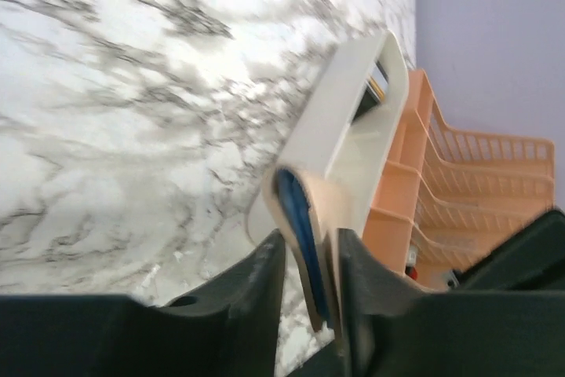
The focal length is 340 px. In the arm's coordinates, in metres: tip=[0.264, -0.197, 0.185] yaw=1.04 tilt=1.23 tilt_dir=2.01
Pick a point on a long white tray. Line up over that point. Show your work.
Long white tray: pixel (351, 159)
Where the gripper would land: (115, 221)
Offset right in the image ≈ 0.290 m
Offset up in the image ≈ 0.071 m
Image right, in the arm's axes = (cos(yaw), sin(yaw)) = (cos(1.04), sin(1.04)) = (0.506, 0.862)
Image up, in the arm's axes = (-sin(yaw), cos(yaw)) = (-0.862, 0.506)
Move = offset right × image right + offset up × image up = 0.290 × (0.506, 0.862) + 0.071 × (-0.862, 0.506) = (0.086, 0.286) m
Target = tip + move = (0.264, -0.197) + (0.086, 0.286) = (0.350, 0.089) m
Distance to move = √(0.086² + 0.286²) = 0.299 m
Lined up before the move (within 0.02 m)? 0.299 ≥ 0.02, so no
